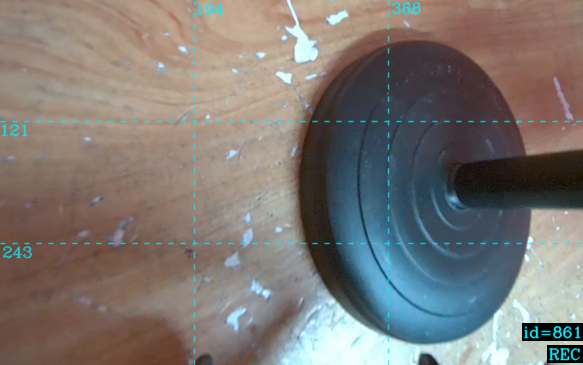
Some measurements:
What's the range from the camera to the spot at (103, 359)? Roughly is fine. 4 inches.
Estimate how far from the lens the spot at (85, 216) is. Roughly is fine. 4 inches.
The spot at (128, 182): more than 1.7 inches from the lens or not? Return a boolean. True
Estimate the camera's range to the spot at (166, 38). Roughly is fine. 4 inches.
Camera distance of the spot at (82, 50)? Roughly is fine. 4 inches.
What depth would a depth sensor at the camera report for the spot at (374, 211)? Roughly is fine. 4 inches.
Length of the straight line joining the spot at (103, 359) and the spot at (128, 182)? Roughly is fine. 2 inches.
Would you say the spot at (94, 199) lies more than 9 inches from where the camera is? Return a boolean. False
